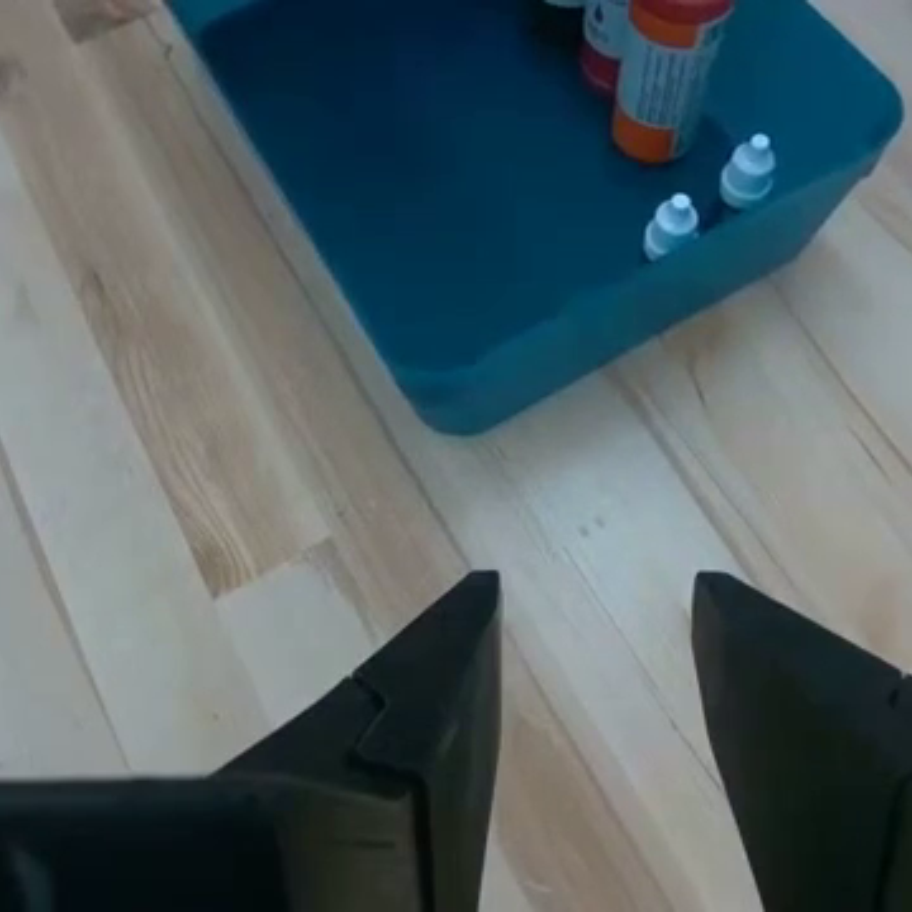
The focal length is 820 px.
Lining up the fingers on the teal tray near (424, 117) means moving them 2.0 inches to the left and 2.7 inches up.
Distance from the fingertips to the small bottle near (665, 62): 9.4 inches.
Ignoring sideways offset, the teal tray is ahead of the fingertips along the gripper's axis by 10.9 inches.
